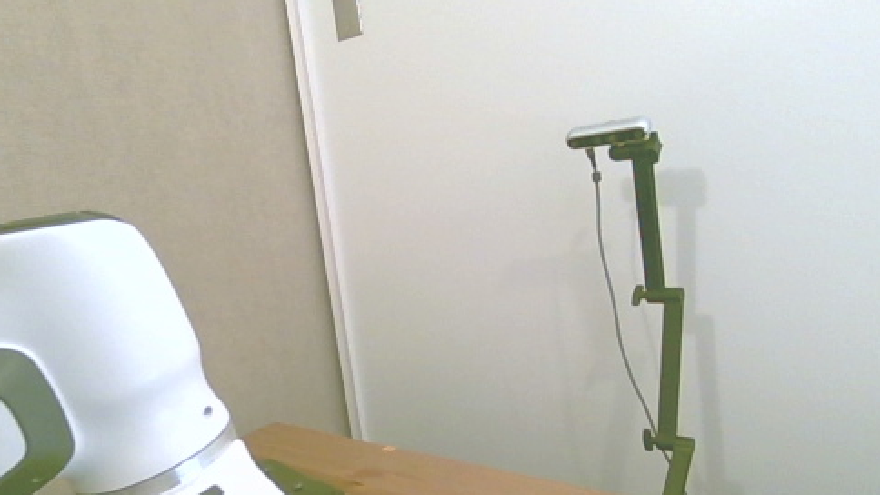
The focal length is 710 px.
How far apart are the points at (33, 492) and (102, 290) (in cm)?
9.6
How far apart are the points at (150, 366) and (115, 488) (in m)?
0.06
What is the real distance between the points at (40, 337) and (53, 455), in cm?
5.3
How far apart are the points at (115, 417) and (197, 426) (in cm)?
3.9
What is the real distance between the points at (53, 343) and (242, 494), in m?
0.11
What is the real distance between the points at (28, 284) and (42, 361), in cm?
3.4
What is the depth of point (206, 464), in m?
0.35
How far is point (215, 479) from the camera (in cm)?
35.1
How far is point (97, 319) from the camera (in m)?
0.32
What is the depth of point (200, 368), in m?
0.36
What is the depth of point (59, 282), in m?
0.32
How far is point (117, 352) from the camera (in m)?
0.33
